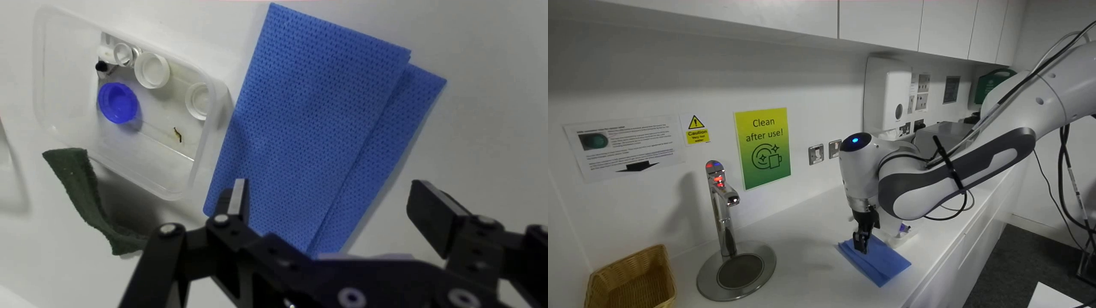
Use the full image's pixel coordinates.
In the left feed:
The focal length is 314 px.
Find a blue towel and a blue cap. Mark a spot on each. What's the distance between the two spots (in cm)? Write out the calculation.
Blue towel: pixel (308, 129), depth ≈ 25.0 cm
Blue cap: pixel (117, 102), depth ≈ 31.0 cm
Gap in the image plane ≈ 18.5 cm
Depth gap = 31.0 - 25.0 = 6.0 cm
Straight-line distance = sqrt(gap in the image plane^2 + depth gap^2) = sqrt(18.5^2 + 6.0^2) = 19.4 cm
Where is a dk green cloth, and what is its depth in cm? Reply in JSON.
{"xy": [86, 193], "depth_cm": 28.1}
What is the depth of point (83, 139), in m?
0.345
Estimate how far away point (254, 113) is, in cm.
25.8
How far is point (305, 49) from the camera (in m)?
0.228
